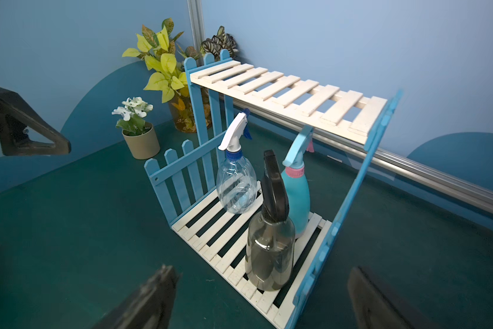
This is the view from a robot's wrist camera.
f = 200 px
range to the dark smoky spray bottle @ x=269, y=245 from gripper tips = 197 millimeters
distance, fingertips to the teal bottle @ x=298, y=196 = 270 millimeters
